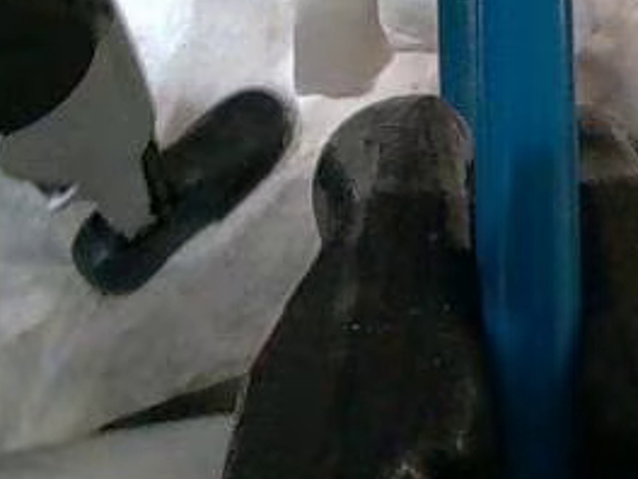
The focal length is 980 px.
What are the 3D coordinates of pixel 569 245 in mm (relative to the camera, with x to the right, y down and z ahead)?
(17, 1, 63)

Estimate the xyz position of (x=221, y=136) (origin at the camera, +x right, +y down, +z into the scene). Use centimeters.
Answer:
(-6.9, -7.6, 73.8)

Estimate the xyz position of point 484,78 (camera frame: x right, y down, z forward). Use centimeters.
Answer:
(1.2, -1.1, 6.9)

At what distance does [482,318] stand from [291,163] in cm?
68.8

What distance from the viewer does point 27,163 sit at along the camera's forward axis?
47.3cm

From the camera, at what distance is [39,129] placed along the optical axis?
0.453 metres

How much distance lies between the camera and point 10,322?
2.581 feet

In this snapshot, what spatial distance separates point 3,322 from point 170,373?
5.52 inches

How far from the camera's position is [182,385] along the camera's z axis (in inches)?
29.10

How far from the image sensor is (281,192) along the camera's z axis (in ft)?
2.450

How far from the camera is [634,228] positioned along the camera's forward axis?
0.067 m

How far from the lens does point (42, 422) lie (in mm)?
765

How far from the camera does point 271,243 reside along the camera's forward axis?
74.1 centimetres

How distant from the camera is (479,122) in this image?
0.068 metres
